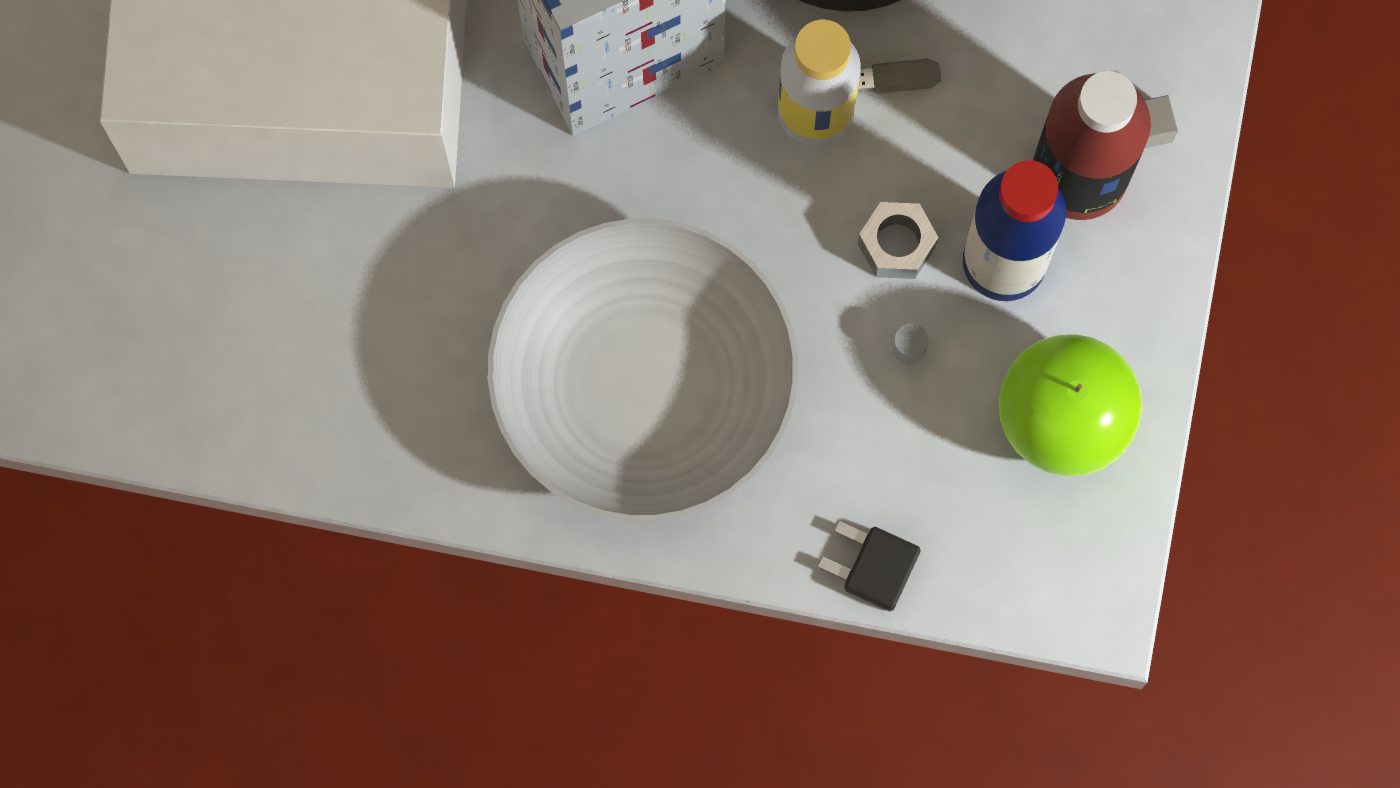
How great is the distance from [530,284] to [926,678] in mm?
955

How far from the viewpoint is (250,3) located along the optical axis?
1.807 metres

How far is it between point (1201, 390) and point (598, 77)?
3.501ft

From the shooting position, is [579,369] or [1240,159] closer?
[579,369]

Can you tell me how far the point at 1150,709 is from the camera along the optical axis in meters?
2.699

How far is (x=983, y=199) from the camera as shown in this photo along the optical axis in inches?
69.89

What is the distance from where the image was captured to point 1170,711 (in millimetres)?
2698

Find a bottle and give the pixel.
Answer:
(1014, 231)

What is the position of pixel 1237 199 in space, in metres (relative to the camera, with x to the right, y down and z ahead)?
(0.453, -0.164, 2.796)

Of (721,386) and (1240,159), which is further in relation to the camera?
(1240,159)

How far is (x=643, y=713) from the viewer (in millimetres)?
2698

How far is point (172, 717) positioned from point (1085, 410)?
1.140 meters

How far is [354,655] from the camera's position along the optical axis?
8.886ft

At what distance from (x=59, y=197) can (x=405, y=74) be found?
0.231 m

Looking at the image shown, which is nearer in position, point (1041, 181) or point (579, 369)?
point (1041, 181)

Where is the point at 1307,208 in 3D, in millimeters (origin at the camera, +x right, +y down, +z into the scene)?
(512, -156, 2795)

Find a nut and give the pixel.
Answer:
(904, 218)

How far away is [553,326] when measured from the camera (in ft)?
6.091

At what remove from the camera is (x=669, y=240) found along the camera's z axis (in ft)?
6.068
